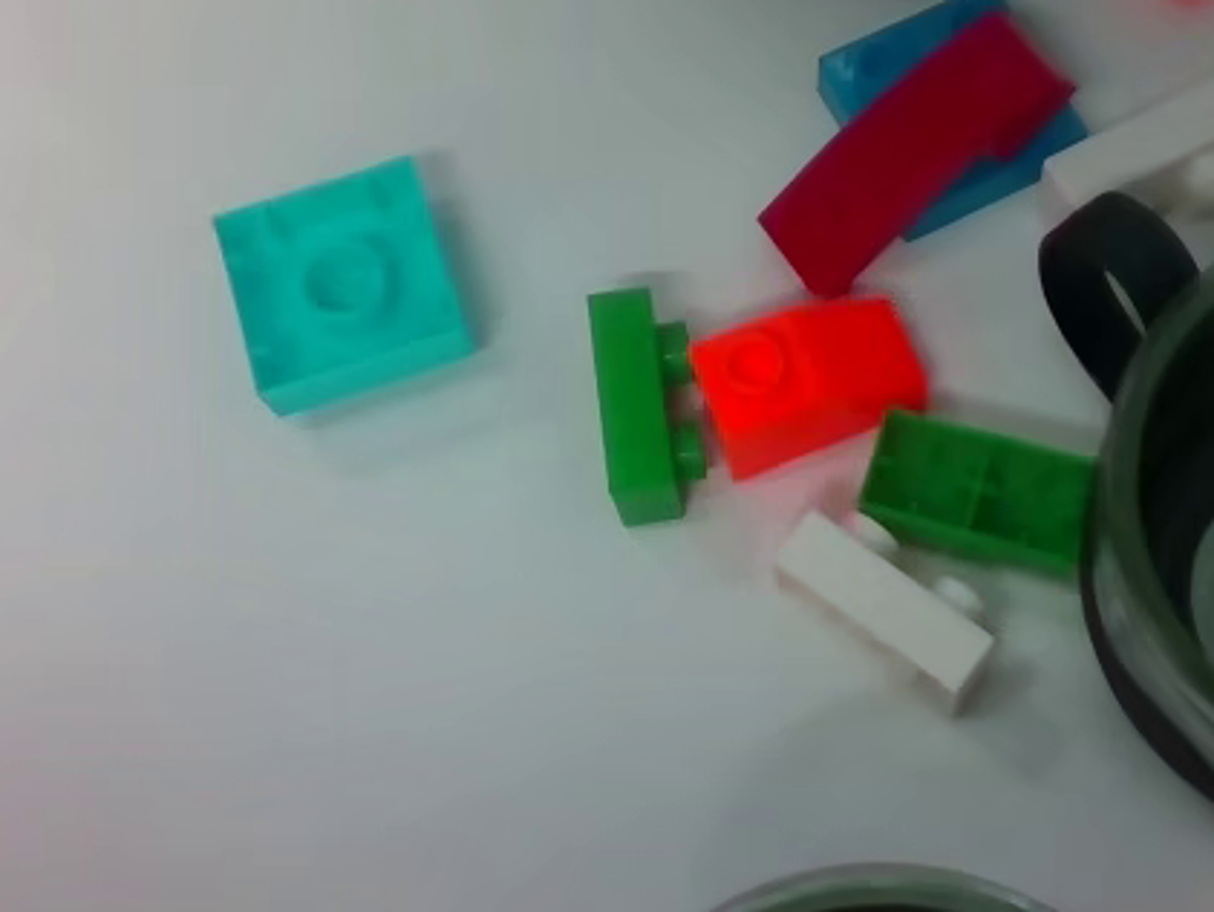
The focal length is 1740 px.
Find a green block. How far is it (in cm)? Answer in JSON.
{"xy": [984, 494], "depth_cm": 24.5}
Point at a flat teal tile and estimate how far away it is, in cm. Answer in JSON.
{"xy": [347, 281], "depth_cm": 26.1}
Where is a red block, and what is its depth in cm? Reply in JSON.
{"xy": [808, 385], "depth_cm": 24.6}
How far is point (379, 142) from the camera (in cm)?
28.1
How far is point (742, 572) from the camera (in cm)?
25.3
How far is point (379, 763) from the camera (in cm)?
24.6
